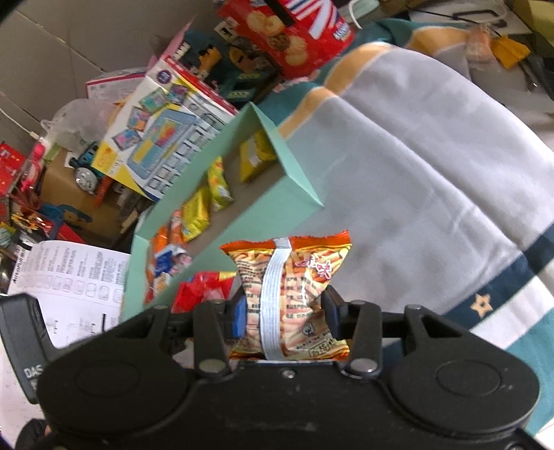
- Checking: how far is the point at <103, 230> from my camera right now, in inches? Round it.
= 33
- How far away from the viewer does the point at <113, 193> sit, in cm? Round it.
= 81
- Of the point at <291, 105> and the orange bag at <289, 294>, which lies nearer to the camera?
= orange bag at <289, 294>
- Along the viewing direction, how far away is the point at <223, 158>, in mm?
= 444
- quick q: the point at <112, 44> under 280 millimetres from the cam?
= No.
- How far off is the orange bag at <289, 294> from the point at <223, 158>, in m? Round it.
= 0.38
